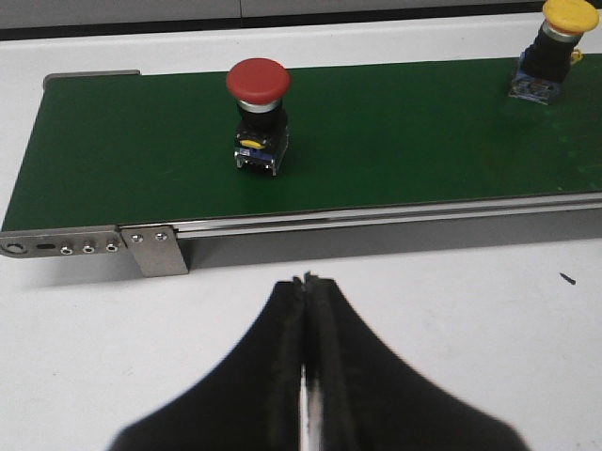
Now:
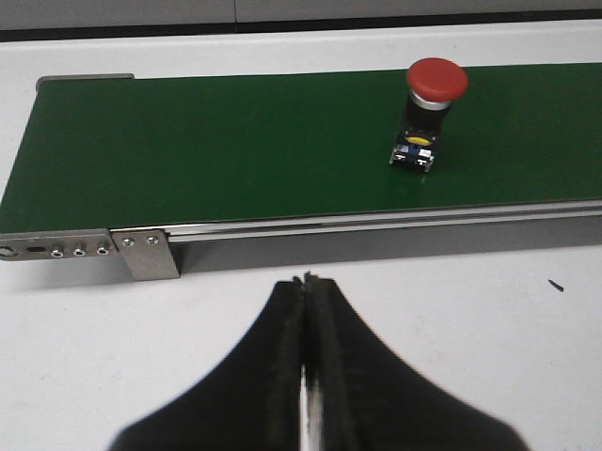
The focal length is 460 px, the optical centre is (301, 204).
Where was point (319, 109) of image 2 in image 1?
[325, 103]
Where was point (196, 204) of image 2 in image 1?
[203, 200]
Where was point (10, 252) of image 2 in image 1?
[20, 249]
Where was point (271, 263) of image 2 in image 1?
[280, 258]
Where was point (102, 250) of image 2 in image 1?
[111, 246]
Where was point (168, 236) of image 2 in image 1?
[177, 232]
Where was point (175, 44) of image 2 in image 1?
[180, 40]
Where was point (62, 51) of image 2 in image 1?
[68, 48]
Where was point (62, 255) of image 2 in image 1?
[71, 252]
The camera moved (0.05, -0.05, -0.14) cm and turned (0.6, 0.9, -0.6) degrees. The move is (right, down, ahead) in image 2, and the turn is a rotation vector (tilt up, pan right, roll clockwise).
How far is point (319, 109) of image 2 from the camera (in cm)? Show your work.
Same point in image 1: (325, 103)
Lens distortion: small
With the camera's turn undone = (325, 103) rotated by (-0.6, -0.9, 0.6) degrees = (319, 108)
Disparity in y = 108 - 109 = -1 px, too small to triangulate
Depth by eye ≈ 37.9 cm
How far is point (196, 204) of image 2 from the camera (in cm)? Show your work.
Same point in image 1: (203, 200)
Lens distortion: small
With the camera's turn undone = (203, 200) rotated by (-0.6, -0.9, 0.6) degrees = (195, 204)
Disparity in x = 195 - 196 = -1 px, too small to triangulate
Depth by eye ≈ 31.9 cm
